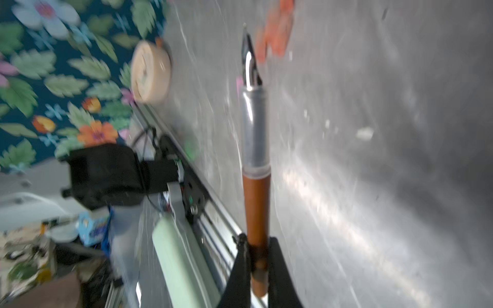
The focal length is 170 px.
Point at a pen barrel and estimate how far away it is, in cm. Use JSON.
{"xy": [255, 159], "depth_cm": 6.6}
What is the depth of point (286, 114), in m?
0.212
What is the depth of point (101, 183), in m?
0.224
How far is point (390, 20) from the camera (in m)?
0.152
